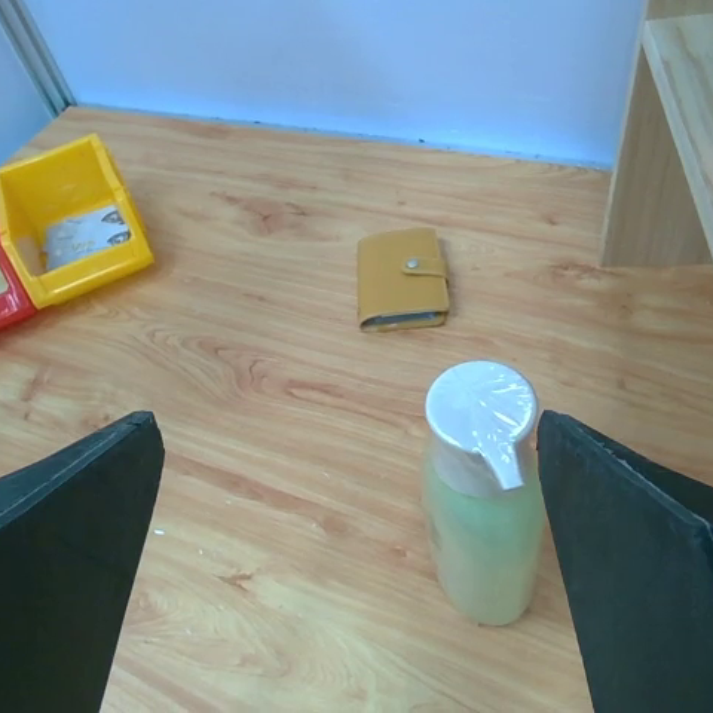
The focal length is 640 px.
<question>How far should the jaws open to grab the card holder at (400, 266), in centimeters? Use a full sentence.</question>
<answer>The physical width of the card holder at (400, 266) comes out to 7.7 centimeters.</answer>
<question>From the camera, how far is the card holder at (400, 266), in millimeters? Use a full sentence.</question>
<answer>The distance from the camera to the card holder at (400, 266) is 573 millimeters.</answer>
